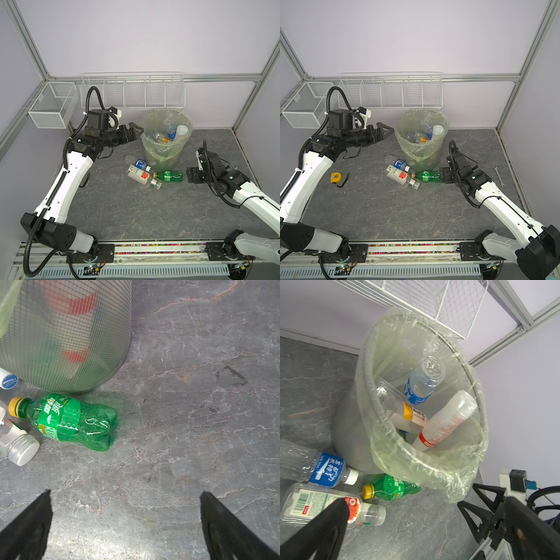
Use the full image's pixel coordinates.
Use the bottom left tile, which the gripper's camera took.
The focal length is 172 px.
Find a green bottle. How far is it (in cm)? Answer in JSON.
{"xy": [74, 420], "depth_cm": 22.6}
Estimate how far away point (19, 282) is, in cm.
9.3
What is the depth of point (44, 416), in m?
0.230
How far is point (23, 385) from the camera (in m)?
0.310
